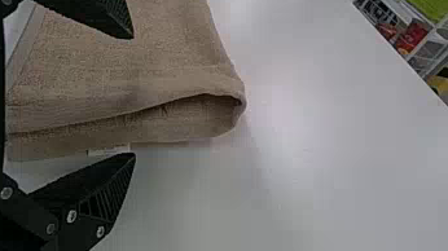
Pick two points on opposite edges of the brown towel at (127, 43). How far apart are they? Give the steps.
True size ~ 16.8 cm
Endpoints: (13, 58), (216, 33)
Size in pixels = sqrt((216 - 13)**2 + (58 - 33)**2) = 205 px
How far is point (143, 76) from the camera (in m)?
0.226
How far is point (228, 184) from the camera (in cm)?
22.2
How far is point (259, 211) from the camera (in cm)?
21.5
